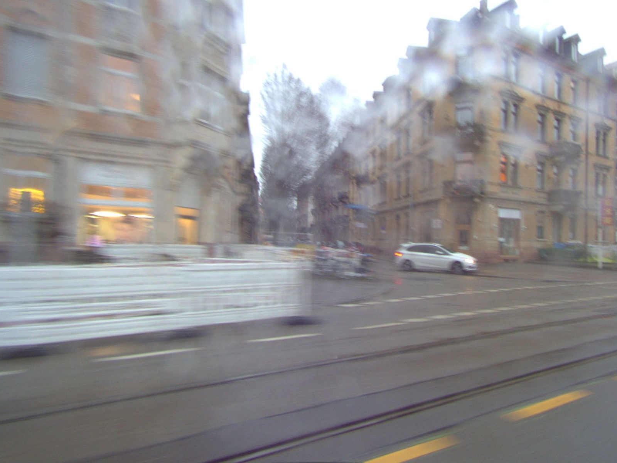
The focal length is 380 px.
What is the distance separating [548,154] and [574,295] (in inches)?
878

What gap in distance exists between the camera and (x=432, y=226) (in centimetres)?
2510

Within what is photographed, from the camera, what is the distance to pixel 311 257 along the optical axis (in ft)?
55.4

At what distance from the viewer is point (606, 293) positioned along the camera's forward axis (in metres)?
12.0

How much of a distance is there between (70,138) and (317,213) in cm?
956

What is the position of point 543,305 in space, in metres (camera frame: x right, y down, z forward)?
(5.80, 1.74, 9.16)

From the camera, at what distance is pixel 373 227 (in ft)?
125

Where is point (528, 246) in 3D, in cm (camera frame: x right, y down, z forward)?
(1663, 107, 2812)

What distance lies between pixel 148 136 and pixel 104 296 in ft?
33.2

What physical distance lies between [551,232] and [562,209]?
1.91 meters

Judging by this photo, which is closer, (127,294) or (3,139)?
(127,294)

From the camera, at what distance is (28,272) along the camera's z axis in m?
6.38

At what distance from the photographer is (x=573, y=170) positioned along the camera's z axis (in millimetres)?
31223

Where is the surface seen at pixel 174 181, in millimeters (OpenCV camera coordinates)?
(-5456, -1948, 15753)

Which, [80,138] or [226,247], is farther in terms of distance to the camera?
[80,138]

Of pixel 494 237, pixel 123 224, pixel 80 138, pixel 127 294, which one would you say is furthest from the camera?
pixel 494 237

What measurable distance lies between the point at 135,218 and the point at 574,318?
882 centimetres

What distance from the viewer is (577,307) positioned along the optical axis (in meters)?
8.98

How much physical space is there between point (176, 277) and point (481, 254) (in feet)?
74.7

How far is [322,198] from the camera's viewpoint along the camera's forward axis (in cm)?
1614

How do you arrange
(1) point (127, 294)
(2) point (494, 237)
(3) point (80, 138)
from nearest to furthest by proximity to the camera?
(1) point (127, 294), (3) point (80, 138), (2) point (494, 237)

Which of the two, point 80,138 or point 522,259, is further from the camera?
point 522,259

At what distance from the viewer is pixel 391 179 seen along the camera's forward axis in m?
37.0
